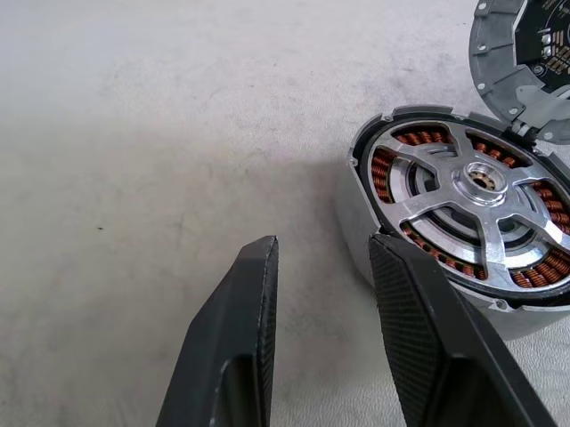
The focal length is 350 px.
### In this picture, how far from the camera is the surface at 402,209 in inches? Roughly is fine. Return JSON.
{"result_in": 4}

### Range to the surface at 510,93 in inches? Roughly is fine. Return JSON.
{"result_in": 5}

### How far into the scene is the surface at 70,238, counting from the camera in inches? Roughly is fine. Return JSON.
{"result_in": 5}

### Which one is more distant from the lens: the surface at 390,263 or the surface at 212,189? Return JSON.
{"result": "surface at 212,189"}

